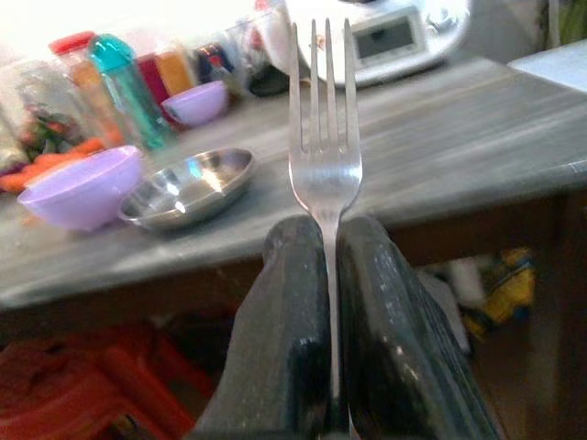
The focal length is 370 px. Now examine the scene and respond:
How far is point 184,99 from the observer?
744mm

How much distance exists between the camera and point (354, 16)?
2.047 feet

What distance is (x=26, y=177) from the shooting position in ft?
2.428

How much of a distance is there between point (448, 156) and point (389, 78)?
0.338 m

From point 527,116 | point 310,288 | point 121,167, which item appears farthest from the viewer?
point 121,167

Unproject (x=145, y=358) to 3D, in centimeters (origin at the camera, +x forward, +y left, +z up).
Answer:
(73.0, 29.2, -28.3)

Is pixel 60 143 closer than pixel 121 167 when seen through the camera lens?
No

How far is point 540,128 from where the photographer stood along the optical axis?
31.8cm

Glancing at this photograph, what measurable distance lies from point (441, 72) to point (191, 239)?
0.466m

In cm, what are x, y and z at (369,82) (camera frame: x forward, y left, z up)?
(61.5, -12.4, 21.9)

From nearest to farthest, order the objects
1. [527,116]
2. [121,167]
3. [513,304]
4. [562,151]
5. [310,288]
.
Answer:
[310,288]
[562,151]
[527,116]
[121,167]
[513,304]

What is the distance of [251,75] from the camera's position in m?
0.837

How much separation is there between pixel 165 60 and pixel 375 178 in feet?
2.246

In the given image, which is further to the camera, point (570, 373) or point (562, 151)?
point (570, 373)

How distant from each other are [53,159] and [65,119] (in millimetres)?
164

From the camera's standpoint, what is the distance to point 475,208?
281 millimetres

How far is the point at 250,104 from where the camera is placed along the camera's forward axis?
0.814m

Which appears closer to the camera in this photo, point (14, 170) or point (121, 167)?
point (121, 167)

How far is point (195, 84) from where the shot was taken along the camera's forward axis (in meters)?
0.891

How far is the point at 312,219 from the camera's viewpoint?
10.0 cm

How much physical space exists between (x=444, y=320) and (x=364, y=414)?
0.071ft

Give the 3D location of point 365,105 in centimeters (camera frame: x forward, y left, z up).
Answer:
(54.4, -10.4, 15.9)

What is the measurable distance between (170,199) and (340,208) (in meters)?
0.359
